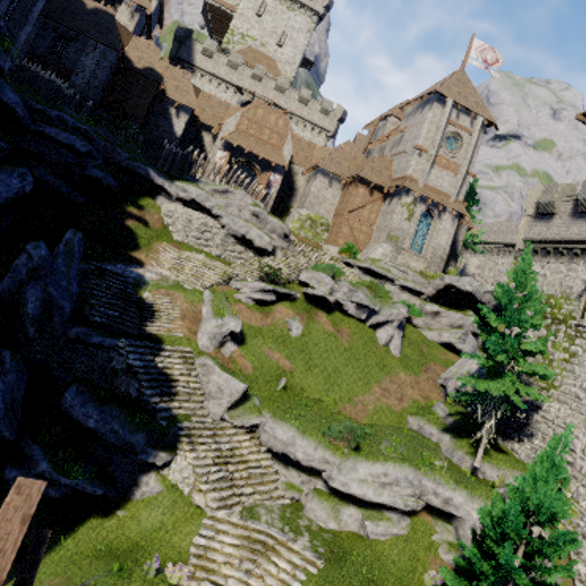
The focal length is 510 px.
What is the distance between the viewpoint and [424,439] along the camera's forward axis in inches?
992

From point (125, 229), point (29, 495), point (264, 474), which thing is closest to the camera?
point (29, 495)

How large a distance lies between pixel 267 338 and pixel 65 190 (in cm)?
1350

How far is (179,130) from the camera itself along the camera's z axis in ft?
137

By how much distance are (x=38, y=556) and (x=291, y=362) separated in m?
23.3

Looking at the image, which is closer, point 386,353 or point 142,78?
point 386,353

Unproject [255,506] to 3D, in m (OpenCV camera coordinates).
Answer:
(-1.25, 7.79, 20.92)

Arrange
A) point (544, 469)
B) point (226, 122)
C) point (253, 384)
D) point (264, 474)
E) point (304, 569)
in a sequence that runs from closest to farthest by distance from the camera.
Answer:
point (544, 469) → point (304, 569) → point (264, 474) → point (253, 384) → point (226, 122)

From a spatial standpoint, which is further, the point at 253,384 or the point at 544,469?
the point at 253,384

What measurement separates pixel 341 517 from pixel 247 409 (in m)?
5.99

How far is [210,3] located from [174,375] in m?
56.2

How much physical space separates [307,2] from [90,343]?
57.5 meters

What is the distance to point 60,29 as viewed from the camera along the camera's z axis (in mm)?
33459

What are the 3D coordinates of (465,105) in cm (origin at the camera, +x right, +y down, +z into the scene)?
(1525, -1665, 4136)

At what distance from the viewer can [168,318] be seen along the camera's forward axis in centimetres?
2650

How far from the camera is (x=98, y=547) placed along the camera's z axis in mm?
18637

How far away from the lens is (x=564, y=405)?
2398 centimetres

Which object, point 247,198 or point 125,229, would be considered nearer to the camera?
point 125,229

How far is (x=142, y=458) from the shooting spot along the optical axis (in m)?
20.4

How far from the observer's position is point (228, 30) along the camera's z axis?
6096 centimetres

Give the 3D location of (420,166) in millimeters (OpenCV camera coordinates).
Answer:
(11032, -10906, 41402)

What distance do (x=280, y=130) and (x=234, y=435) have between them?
29.0 meters

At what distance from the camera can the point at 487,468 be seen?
23751 mm
